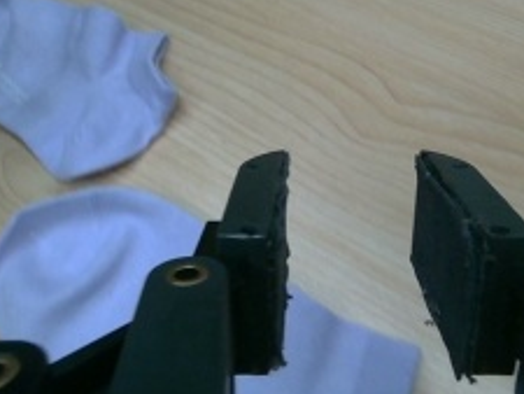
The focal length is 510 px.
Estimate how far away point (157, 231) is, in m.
0.20
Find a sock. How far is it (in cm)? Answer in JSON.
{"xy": [40, 61], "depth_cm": 27.2}
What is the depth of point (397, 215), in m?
0.20
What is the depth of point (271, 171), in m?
0.09
